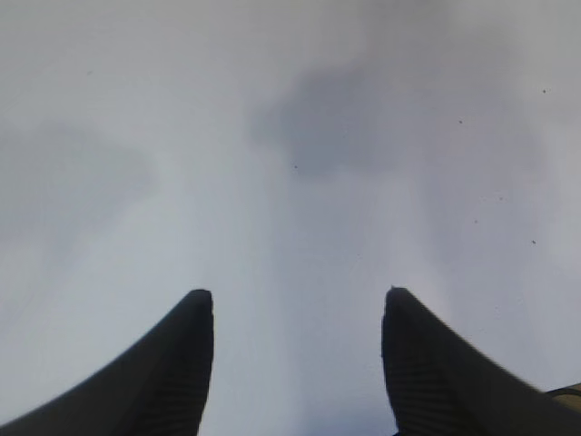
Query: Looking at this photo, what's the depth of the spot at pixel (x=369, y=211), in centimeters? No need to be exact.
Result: 29 centimeters
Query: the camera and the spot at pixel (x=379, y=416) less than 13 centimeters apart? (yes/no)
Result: no
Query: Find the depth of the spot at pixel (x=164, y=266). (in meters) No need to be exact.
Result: 0.27 meters
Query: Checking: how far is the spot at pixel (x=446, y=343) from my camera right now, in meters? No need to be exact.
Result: 0.09 meters
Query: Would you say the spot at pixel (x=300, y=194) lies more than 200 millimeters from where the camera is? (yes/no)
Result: yes
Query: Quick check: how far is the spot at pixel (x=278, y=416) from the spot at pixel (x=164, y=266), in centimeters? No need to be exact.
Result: 12 centimeters
